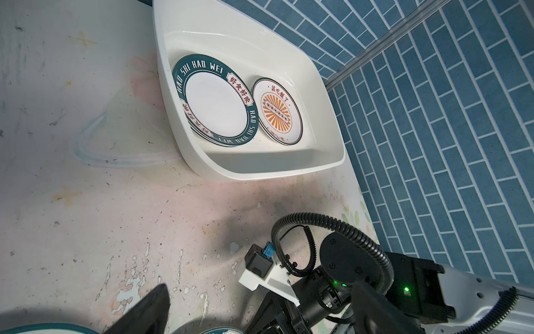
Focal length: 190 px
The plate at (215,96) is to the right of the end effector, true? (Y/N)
N
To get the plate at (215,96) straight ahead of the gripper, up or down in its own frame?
up
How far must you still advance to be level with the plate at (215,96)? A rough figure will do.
0.34 m
